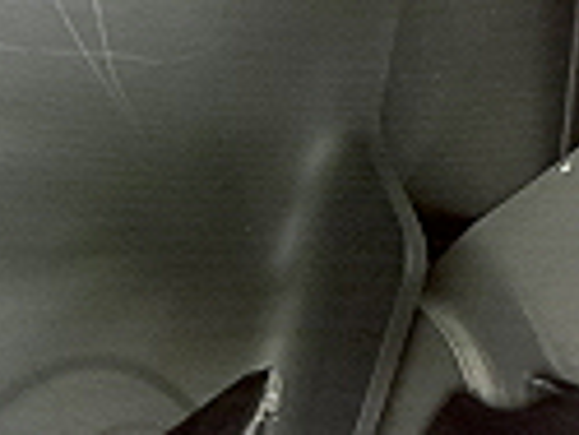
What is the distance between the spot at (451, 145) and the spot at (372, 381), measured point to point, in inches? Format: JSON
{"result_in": 5.9}
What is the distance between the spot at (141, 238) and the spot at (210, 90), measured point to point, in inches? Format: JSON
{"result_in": 2.3}
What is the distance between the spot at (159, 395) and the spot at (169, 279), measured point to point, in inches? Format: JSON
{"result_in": 1.8}
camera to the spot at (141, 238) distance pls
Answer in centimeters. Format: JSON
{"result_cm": 15.2}
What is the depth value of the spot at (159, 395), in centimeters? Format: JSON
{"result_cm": 16.1}
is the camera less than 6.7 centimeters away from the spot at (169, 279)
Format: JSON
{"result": false}
